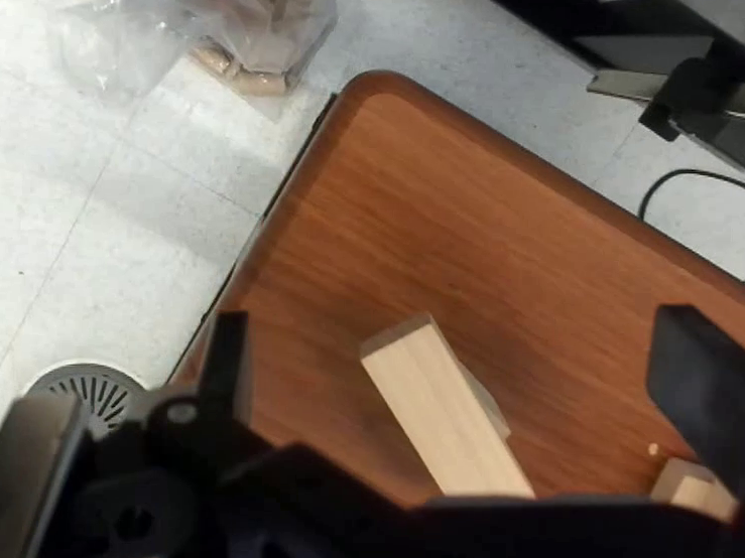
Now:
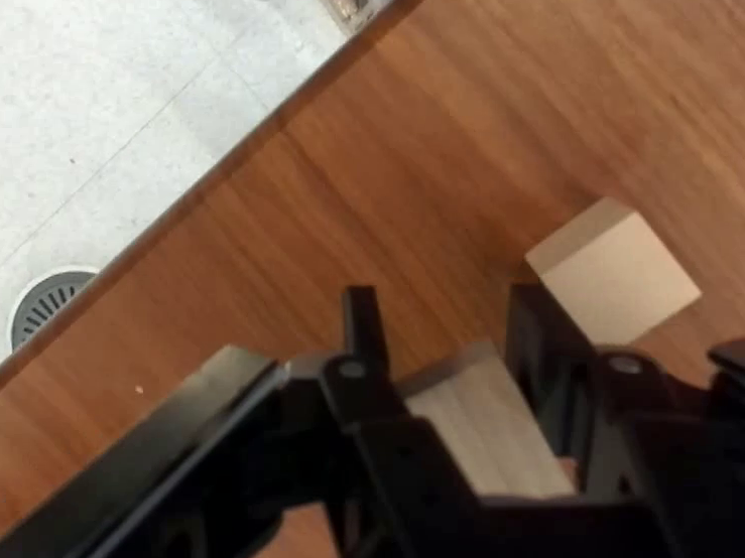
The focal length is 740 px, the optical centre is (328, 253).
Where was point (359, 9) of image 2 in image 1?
[230, 62]
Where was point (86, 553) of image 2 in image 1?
on the gripper
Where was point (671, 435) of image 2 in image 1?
on the gripper
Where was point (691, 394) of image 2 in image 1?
on the gripper
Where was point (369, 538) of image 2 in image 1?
on the gripper
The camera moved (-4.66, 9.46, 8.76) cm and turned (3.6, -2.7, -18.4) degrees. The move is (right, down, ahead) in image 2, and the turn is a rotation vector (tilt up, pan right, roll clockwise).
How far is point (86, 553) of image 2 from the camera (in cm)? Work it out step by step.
In image 1: it moves with the camera, so can't triangulate
Estimated depth ≈ 8.4 cm
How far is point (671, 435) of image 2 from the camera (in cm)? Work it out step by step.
In image 1: it moves with the camera, so can't triangulate
Estimated depth ≈ 10.0 cm
